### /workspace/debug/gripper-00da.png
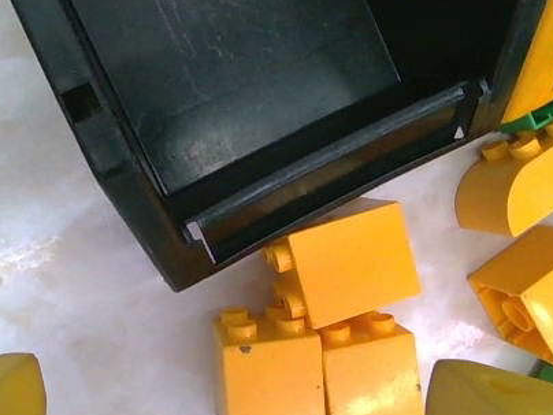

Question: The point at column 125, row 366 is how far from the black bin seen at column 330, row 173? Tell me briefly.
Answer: That's roughly 4.0 in.

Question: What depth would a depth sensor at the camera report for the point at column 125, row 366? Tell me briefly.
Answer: Its depth is about 7.5 in.

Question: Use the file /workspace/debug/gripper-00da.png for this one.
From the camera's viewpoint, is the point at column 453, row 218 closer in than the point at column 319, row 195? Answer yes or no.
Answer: no

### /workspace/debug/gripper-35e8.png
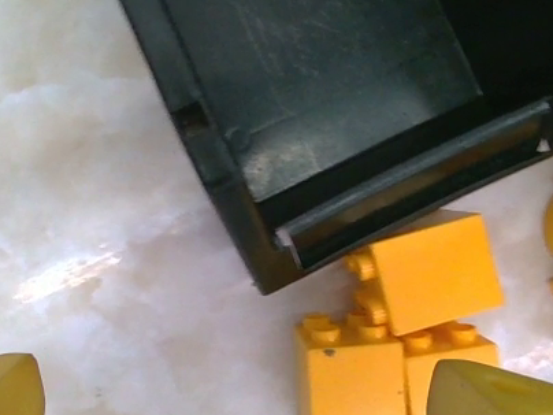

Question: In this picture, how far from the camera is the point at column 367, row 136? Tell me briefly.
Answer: About 8.1 in.

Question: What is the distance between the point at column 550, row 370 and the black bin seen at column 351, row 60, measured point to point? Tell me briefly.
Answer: I get 5.7 in.

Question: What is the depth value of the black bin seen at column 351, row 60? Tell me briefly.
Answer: Roughly 8.1 in from the viewpoint.

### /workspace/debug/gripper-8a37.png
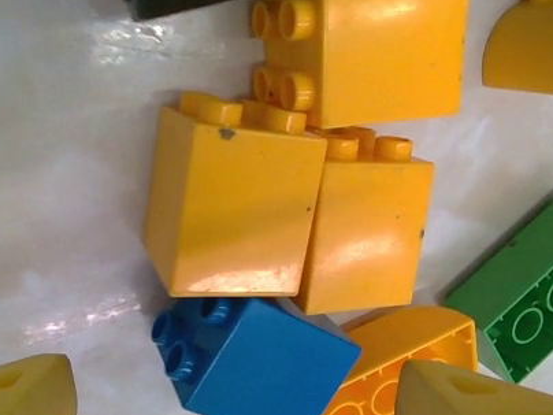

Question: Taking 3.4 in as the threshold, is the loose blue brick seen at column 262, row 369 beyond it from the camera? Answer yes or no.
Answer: yes

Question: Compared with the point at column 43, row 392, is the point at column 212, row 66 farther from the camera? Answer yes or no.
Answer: yes

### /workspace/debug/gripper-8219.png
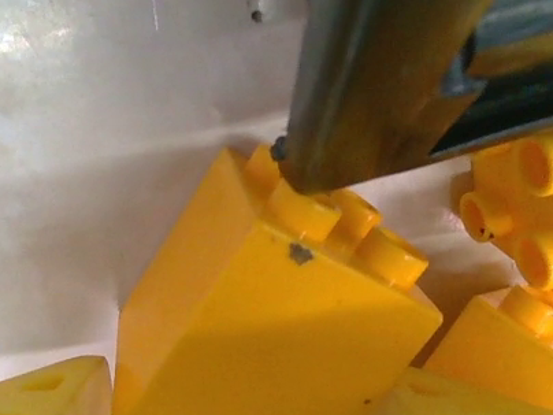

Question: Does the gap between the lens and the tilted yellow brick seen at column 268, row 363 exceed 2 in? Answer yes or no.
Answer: yes

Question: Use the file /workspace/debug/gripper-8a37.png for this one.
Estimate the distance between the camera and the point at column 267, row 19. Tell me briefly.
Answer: Close to 5.0 in.

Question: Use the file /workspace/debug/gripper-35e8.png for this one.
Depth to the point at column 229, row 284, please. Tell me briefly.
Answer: Its depth is about 8.1 in.

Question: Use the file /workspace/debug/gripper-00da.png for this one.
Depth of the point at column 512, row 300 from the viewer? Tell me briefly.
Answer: Somewhere near 7.9 in.

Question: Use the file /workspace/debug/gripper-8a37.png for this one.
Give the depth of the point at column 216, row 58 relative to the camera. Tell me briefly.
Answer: 5.4 in or so.

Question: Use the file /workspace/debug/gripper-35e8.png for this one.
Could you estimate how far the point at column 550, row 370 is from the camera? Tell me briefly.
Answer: The depth is 8.8 in.

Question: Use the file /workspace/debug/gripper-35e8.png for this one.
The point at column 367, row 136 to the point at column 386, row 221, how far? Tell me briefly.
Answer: It comes to 1.7 in.

